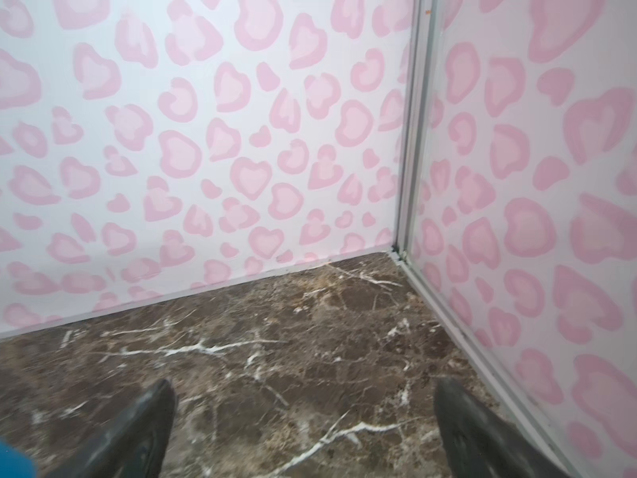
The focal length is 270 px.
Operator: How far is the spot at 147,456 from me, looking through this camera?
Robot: 7.8 cm
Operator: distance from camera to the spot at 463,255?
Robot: 46.2 cm
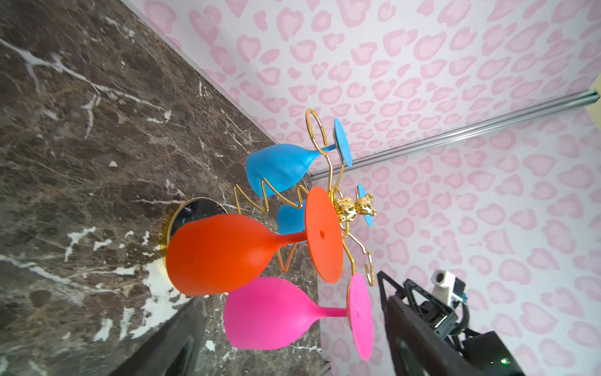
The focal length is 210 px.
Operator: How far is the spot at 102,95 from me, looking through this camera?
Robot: 32.8 cm
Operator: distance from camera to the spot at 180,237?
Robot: 22.4 cm
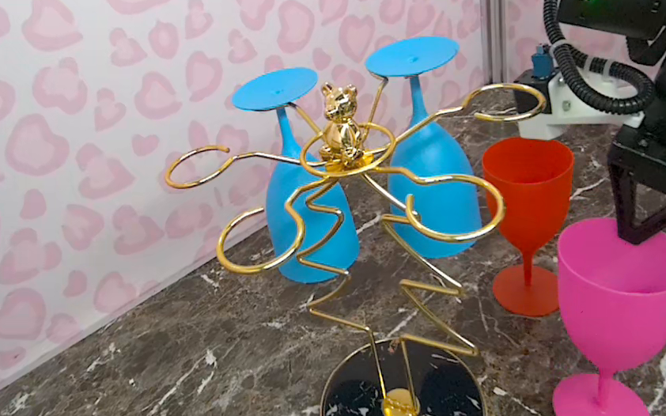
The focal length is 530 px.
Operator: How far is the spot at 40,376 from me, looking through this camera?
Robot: 66.4 cm
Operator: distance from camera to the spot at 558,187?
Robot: 52.1 cm
